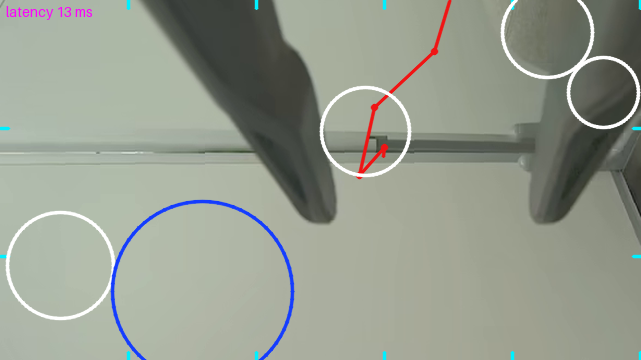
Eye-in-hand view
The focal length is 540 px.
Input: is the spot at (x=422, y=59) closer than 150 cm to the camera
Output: yes
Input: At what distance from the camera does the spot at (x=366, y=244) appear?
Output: 81.2 cm
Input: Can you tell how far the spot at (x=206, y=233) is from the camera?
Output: 84.2 cm
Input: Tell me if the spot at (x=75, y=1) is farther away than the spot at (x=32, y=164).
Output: yes
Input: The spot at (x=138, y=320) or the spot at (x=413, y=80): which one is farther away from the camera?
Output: the spot at (x=413, y=80)
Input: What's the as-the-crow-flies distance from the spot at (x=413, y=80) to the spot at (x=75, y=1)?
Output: 72.9 cm
